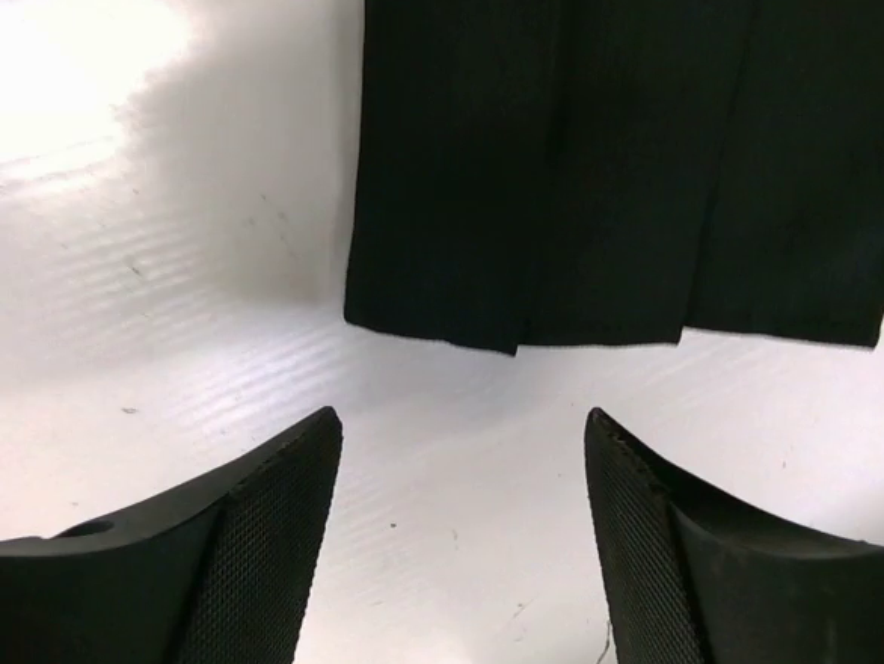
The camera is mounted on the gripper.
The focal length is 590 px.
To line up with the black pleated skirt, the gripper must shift right.
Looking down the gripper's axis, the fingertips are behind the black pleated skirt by 61 mm.
